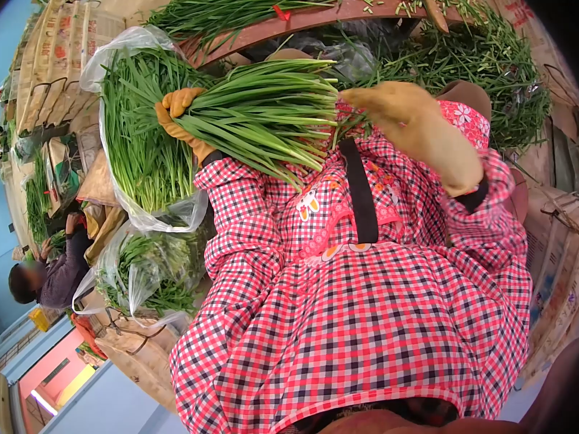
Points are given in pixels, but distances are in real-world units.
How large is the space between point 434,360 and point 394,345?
33 mm

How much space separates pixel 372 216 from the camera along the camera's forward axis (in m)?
0.30

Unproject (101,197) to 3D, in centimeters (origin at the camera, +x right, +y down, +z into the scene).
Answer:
(-86.5, -9.9, 75.6)

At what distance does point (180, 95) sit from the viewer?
284mm

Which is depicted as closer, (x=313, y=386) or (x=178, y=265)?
(x=313, y=386)

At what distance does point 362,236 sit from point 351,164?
0.12 metres

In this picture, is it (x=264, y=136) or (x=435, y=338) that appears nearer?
(x=435, y=338)

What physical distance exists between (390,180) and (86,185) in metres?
1.32

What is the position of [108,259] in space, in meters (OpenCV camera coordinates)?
(-0.670, 0.158, 0.617)

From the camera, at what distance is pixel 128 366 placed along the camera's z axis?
71.9 cm

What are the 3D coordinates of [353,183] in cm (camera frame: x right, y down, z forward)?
(9.9, -5.1, 33.0)

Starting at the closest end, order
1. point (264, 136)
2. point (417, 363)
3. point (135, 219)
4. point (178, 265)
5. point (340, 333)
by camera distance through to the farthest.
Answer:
point (417, 363)
point (340, 333)
point (264, 136)
point (135, 219)
point (178, 265)

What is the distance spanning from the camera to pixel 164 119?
0.30 metres

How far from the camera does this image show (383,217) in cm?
29.3

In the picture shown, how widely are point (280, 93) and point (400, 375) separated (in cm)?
33.5

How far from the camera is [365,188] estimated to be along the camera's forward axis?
0.32 metres

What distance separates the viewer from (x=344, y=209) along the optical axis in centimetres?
28.4

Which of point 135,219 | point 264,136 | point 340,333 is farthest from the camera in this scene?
point 135,219

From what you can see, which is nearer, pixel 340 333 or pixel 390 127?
pixel 340 333

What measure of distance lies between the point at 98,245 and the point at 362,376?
4.032 feet

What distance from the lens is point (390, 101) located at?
18.5cm

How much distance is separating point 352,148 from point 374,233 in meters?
0.15

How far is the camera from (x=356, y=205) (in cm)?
31.6
